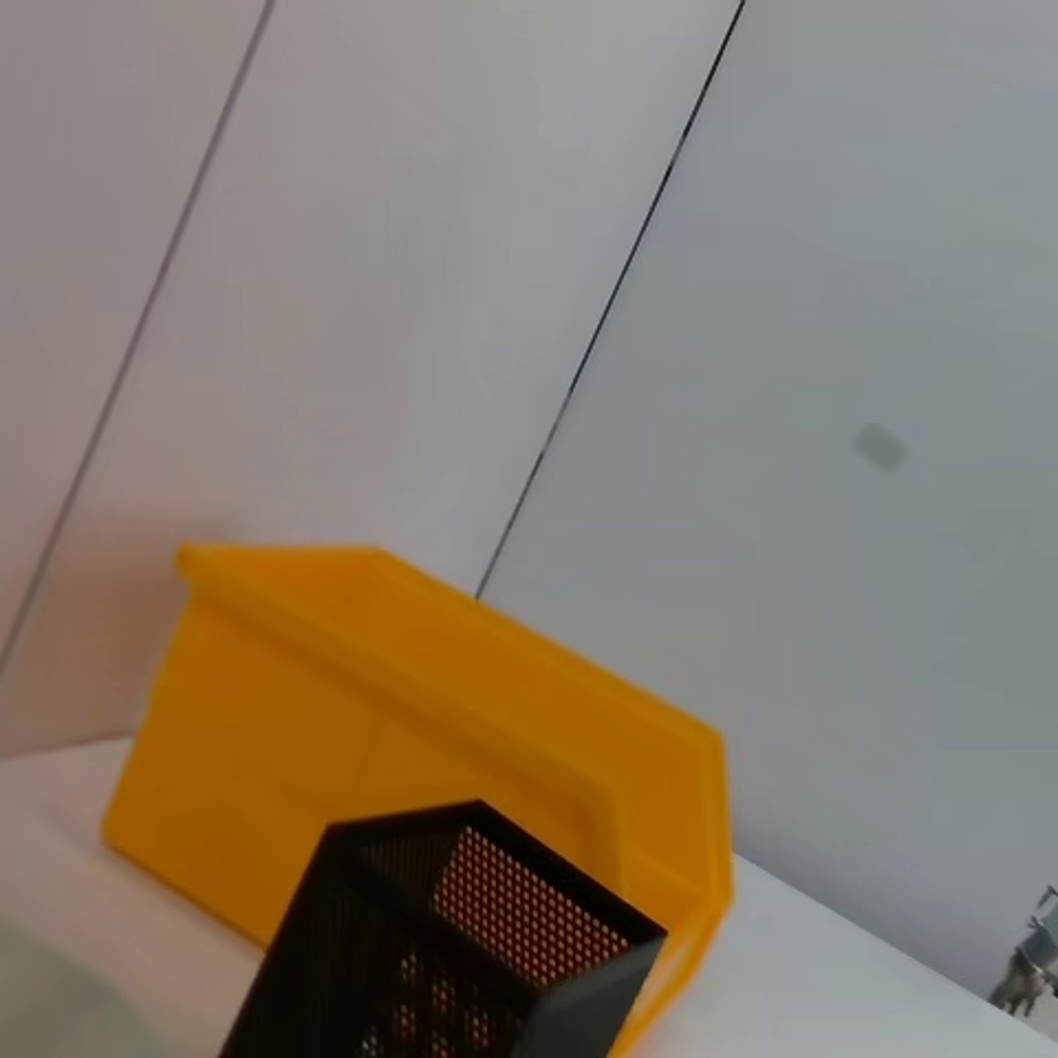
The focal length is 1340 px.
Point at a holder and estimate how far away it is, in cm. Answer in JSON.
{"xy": [441, 951], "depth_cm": 31.6}
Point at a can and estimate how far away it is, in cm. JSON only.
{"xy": [433, 752], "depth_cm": 44.8}
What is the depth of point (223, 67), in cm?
46.1
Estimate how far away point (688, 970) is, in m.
0.533
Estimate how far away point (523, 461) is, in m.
0.830
